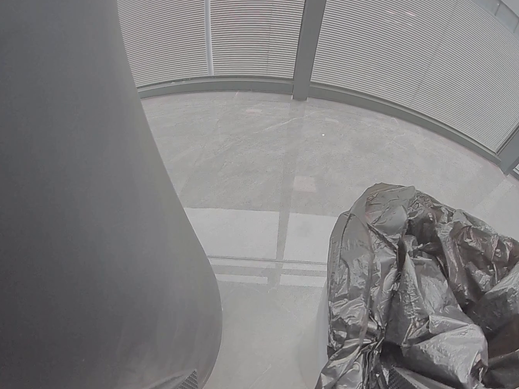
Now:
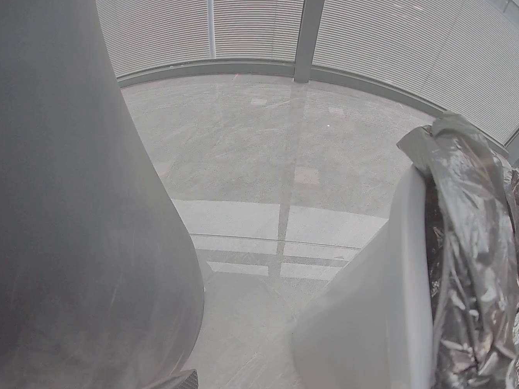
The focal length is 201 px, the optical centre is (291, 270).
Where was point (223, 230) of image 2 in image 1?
[236, 253]
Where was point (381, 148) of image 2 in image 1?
[377, 167]
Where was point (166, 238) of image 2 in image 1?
[201, 275]
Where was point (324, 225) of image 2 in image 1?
[326, 246]
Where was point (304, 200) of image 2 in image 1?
[308, 222]
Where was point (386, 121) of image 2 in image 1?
[381, 138]
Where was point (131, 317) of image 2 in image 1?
[184, 344]
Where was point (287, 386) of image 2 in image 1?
out of view
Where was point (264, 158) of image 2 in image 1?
[268, 181]
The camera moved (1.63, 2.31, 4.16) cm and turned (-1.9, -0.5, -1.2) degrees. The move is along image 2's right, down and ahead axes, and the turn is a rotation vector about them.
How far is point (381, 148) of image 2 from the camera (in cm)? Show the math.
Same point in image 1: (377, 167)
Lens distortion: too large to triangulate
Estimated depth: about 51.9 cm
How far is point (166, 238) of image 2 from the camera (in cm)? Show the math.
Same point in image 1: (201, 275)
Lens distortion: too large to triangulate
Estimated depth: about 15.1 cm
